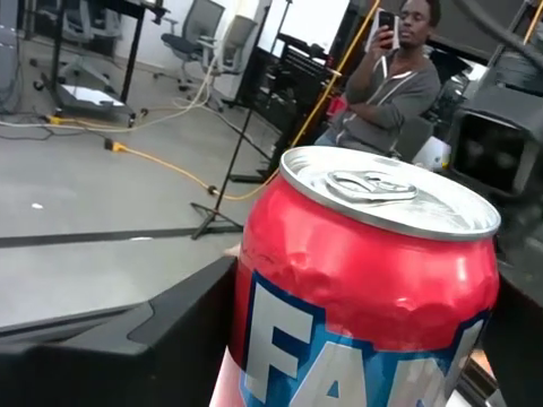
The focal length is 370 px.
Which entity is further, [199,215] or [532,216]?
[199,215]

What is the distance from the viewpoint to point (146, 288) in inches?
64.51

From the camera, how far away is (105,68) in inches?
145.58

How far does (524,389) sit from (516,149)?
156 mm

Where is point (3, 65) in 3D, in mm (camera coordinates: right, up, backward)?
(-1727, 900, -2559)

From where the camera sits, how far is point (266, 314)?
7.7 centimetres

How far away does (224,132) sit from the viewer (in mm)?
3847

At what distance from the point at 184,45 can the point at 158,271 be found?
3083 millimetres

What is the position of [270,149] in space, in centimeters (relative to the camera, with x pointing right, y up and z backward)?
(0.4, 54.2, -372.8)

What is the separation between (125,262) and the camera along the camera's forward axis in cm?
173.6

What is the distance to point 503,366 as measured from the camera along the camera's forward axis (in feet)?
0.250

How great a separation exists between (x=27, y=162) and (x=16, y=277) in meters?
0.949

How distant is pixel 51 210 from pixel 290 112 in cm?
145.9

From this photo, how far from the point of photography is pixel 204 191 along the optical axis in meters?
2.583

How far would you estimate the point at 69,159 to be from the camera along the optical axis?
235.2 cm

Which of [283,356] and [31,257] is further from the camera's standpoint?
[31,257]

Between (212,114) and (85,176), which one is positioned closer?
(85,176)

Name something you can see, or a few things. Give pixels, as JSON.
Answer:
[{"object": "person", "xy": [390, 78]}]
